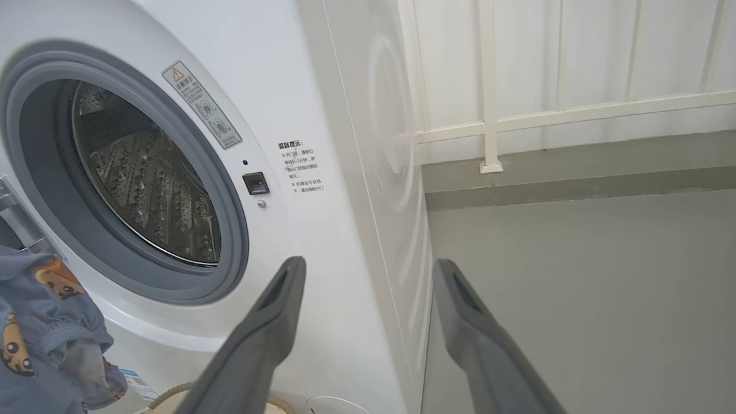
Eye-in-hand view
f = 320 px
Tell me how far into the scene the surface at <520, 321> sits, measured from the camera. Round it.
63 centimetres
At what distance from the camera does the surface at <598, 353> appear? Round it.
54 centimetres
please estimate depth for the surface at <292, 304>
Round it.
9 centimetres
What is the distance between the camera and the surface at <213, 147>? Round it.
29 centimetres
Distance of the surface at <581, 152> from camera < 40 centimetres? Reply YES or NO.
NO
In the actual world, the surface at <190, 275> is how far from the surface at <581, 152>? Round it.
116 centimetres
